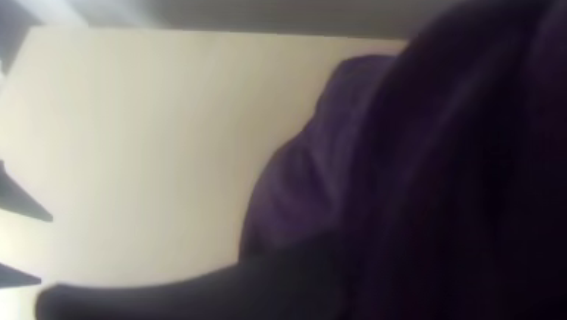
Operator: Give me the range from the camera to the spot at pixel column 329, row 0. [centimetres] A rough figure will do.
Robot: That's 79 cm.
Operator: How much distance separates the camera from the spot at pixel column 262, row 129? [centimetres] A rough figure will do.
Robot: It's roughly 50 cm from the lens.
Operator: Tell me the distance between the spot at pixel column 149, row 249 and the spot at pixel column 112, row 261. [centimetres] A rough figure will do.
Robot: I'd say 6 cm.
Operator: Can you tell how far the spot at pixel column 112, row 261 is from the camera? [centimetres] A rough figure will do.
Robot: It's 55 cm away.
Operator: the spot at pixel column 13, row 16 further from lens than the spot at pixel column 149, row 249
(Y/N)
Robot: Y
Operator: How far off is the spot at pixel column 262, row 129 from the spot at pixel column 190, row 71? [centimetres] A rough figure will do.
Robot: It comes to 15 cm.
Operator: Depth of the spot at pixel column 190, row 71 from the viewer? [centimetres] A rough figure will do.
Robot: The camera is 60 cm from the spot at pixel column 190, row 71.
